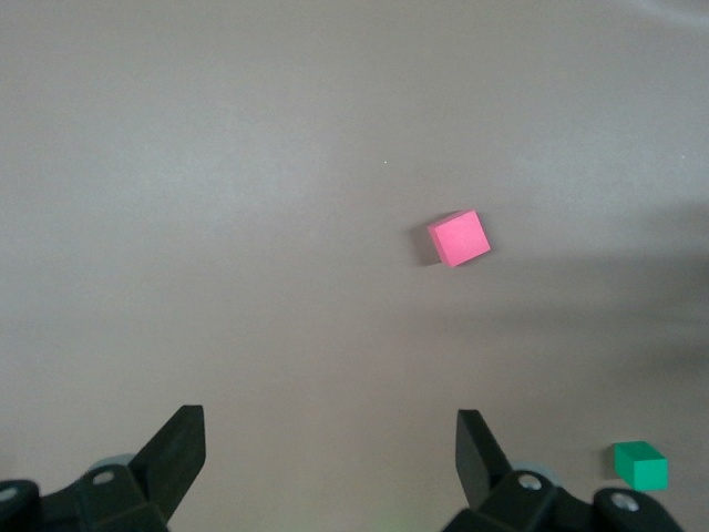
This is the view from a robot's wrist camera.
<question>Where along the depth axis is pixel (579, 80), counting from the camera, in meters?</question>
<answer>~0.608 m</answer>
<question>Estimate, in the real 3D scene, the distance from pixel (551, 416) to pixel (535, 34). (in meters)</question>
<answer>~0.571 m</answer>
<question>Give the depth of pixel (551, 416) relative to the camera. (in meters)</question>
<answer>~0.677 m</answer>
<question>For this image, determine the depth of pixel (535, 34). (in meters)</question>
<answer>~0.600 m</answer>
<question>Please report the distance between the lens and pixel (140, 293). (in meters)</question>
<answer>~0.655 m</answer>
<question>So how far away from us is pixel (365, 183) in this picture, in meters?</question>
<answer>~0.631 m</answer>
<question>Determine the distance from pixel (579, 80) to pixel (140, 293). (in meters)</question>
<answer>~0.721 m</answer>
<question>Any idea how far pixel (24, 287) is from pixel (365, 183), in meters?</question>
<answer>~0.545 m</answer>
